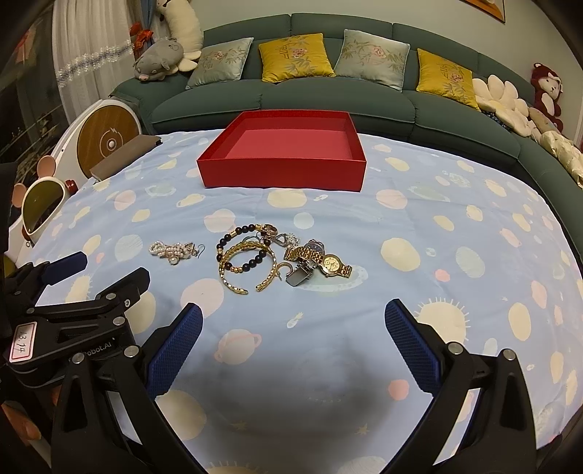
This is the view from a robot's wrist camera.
From the camera's viewpoint, the closer of the surface at (161, 176) and the surface at (335, 385) is the surface at (335, 385).
Along the optical axis, the surface at (192, 121) lies beyond the surface at (418, 118) by 8.3 in.
Along the camera's viewing axis, the counter near (346, 370) is 6.0 in out.
The surface at (346, 238) lies at roughly 9.9 in from the camera.
In this image, the depth of the surface at (324, 383) is roughly 5.8 in.
The picture puts the surface at (274, 361) at a depth of 6.4 in.
Taking depth into account, the surface at (192, 121) and the counter near (346, 370) are 48.5 in apart.
